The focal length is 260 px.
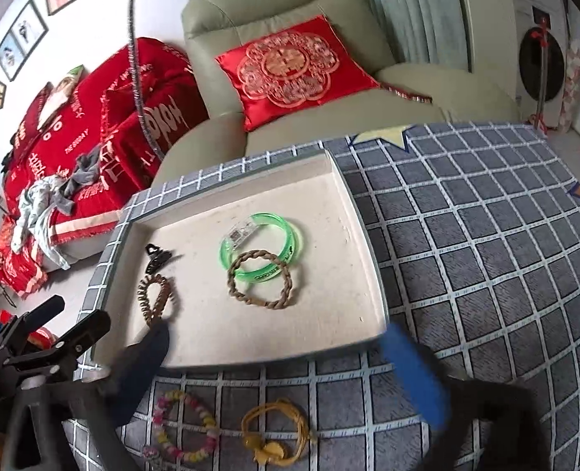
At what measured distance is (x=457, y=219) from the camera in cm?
21.1

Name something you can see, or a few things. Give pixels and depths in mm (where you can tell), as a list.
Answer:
- tray (361,230): 204 mm
- green bangle (263,247)
- braided ring (261,279)
- yellow cord bracelet (277,435)
- checked worktop (472,255): 185 mm
- pink-and-yellow bead bracelet (186,426)

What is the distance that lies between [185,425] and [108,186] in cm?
85.6

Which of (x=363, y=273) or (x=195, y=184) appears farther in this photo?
(x=195, y=184)

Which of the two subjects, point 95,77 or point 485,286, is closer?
point 485,286

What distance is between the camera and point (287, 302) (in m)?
0.211

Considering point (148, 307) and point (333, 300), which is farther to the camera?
point (148, 307)

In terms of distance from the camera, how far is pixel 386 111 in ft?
1.701

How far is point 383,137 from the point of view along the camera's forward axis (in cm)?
32.2

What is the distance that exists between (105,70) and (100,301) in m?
1.462

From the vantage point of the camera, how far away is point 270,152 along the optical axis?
371 millimetres

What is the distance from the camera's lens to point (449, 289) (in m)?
0.176

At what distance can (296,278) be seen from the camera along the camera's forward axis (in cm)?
22.3

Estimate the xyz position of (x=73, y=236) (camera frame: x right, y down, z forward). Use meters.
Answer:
(-1.071, -0.013, 0.943)

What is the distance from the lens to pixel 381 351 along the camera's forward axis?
0.165 meters

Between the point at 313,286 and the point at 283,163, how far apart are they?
0.149m

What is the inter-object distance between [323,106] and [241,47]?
404mm

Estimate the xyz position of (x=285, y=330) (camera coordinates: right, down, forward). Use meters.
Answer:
(-0.003, 0.076, 0.195)
